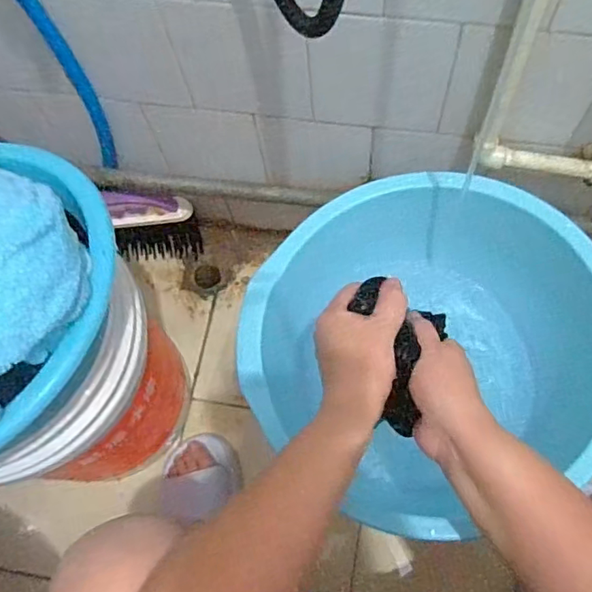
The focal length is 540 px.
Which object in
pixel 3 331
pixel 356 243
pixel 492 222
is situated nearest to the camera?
pixel 3 331

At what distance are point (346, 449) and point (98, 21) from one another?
0.528 meters

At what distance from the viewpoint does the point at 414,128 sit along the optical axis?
25.95 inches

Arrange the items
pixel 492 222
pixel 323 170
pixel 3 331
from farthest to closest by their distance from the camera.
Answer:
pixel 323 170
pixel 492 222
pixel 3 331

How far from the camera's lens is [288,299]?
548 mm

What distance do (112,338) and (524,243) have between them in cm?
42.7

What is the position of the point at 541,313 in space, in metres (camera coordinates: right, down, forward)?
(0.264, 0.022, 0.562)

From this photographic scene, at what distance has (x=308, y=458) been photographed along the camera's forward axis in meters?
0.348

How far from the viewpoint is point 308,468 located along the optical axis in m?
0.346

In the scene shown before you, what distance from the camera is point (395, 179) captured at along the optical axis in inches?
22.47

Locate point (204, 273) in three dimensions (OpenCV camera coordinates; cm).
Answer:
(-15.5, -3.2, 94.8)

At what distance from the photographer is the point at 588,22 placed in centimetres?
50.0

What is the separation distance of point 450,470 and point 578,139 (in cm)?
46.2

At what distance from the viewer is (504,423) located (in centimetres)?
60.4

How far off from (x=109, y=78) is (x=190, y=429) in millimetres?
501

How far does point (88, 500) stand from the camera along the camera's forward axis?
2.665 ft

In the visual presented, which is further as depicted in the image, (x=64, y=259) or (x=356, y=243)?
(x=356, y=243)

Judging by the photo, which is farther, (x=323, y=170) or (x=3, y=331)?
(x=323, y=170)

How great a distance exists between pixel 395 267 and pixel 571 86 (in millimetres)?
262

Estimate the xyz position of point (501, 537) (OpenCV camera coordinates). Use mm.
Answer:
(133, 157, 325)

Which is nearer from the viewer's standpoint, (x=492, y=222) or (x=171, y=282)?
(x=492, y=222)

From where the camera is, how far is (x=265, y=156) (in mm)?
765

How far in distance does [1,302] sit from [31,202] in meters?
0.083
